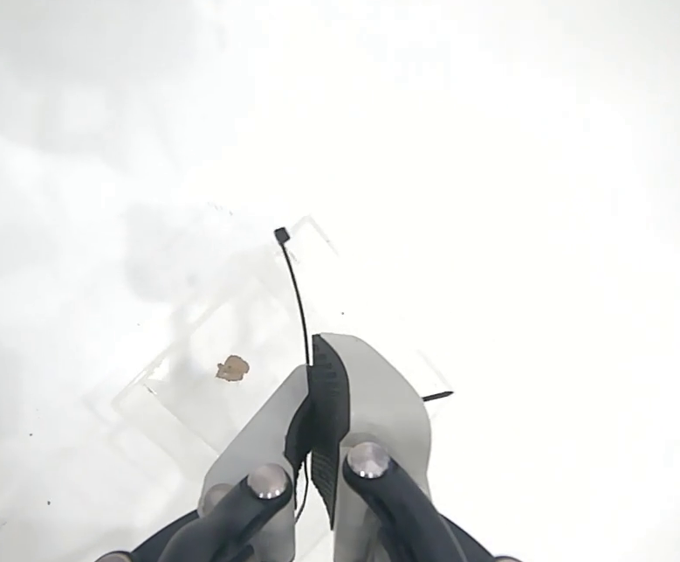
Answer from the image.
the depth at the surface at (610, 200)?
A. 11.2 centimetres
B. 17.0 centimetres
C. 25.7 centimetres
C
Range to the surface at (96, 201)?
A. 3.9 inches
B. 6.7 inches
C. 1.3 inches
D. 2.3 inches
B
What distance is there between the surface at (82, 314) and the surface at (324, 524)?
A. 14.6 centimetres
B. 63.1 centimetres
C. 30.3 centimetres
A
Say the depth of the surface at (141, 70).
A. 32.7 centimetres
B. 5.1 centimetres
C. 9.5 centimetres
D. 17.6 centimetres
D
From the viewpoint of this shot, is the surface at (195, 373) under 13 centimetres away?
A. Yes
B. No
B
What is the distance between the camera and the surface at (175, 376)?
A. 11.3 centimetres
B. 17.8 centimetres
B
